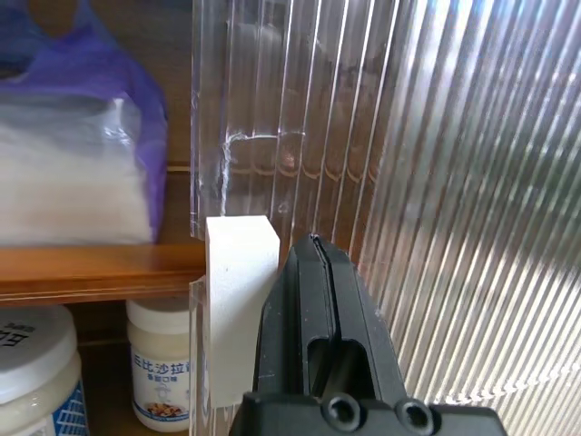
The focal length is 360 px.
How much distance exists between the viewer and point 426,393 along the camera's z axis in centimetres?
19.3

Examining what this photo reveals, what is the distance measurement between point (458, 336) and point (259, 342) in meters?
0.15

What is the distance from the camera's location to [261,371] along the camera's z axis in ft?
0.21

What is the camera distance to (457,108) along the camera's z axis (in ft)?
0.46

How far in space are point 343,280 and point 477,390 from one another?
0.590 ft

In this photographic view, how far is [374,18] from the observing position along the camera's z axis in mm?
116

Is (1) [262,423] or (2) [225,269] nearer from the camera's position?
(1) [262,423]

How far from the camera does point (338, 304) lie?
0.07 metres

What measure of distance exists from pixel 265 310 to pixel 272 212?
2.38 inches

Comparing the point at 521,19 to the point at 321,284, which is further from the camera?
the point at 521,19

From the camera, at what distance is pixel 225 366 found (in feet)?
0.31

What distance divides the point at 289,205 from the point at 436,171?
65 millimetres

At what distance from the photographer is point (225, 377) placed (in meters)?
0.09

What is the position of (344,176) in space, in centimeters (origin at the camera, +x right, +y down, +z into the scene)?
(2.1, -1.6, 13.7)

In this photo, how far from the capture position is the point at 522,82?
0.14 metres

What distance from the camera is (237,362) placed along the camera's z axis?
94 millimetres

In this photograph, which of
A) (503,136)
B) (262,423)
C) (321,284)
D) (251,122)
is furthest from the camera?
(503,136)

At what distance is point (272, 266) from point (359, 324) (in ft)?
0.10

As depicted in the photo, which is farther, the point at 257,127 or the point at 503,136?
the point at 503,136

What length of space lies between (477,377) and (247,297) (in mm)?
179

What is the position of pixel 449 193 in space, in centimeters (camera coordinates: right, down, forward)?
(7.0, -1.1, 15.6)

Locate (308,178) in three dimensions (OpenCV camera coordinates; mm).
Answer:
(7, -15, 133)

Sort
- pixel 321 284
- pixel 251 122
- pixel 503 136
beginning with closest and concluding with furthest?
1. pixel 321 284
2. pixel 251 122
3. pixel 503 136
